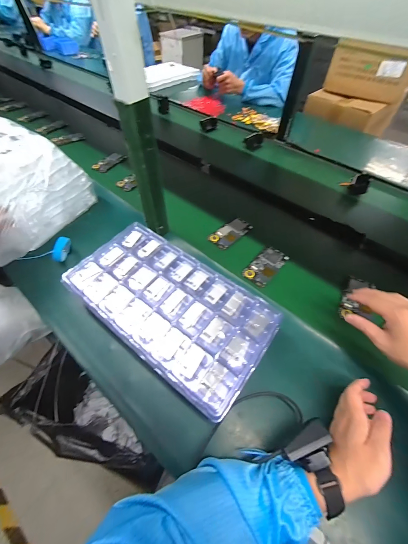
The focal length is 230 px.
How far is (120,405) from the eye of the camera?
1.326ft

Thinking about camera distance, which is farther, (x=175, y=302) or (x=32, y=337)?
(x=32, y=337)

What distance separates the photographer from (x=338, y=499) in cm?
28.1

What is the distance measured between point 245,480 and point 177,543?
0.321 feet

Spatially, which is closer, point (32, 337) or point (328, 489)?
point (328, 489)

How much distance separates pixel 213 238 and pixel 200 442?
451mm

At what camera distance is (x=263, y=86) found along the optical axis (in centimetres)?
117.2

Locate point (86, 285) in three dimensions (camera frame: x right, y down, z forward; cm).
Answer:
(-23.2, 2.7, 45.6)

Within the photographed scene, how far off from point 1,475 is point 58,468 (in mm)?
390

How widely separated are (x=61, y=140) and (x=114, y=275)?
0.788 meters

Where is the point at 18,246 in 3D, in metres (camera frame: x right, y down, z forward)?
(-0.434, -0.059, 0.539)

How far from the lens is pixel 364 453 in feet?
0.968

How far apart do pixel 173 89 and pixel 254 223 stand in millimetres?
1105

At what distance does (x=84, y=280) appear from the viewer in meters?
0.461

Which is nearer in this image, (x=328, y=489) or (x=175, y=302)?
(x=328, y=489)

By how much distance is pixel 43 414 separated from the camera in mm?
581

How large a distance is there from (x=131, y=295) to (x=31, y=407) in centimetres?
41.7

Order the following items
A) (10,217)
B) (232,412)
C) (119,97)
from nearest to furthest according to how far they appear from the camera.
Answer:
(119,97)
(232,412)
(10,217)

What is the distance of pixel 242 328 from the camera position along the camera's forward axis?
0.405 m

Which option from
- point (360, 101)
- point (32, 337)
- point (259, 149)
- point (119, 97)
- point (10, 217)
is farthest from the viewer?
point (360, 101)

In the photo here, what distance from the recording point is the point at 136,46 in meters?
0.324

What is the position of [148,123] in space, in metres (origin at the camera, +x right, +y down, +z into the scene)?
(-0.096, -0.256, 0.399)

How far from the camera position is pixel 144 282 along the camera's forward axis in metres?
0.463
